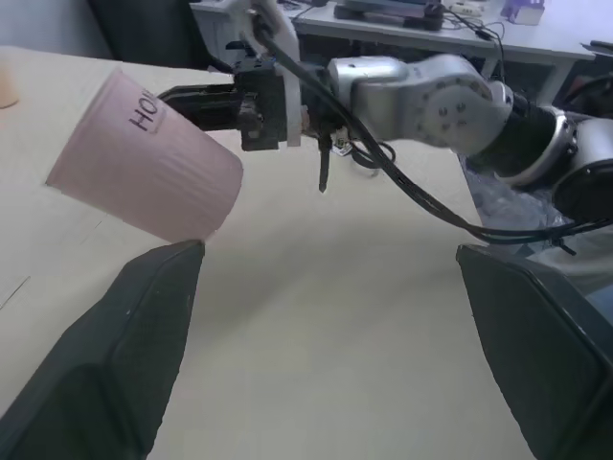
range delta the spot at pixel (x=219, y=217) minus the mug seen at (x=145, y=163):
3.4 centimetres
measured distance the spot at pixel (x=290, y=235) to the mug seen at (x=145, y=163):
18.0 centimetres
the spot at pixel (x=192, y=163) to the spot at pixel (x=145, y=176) dist:
2.9 centimetres
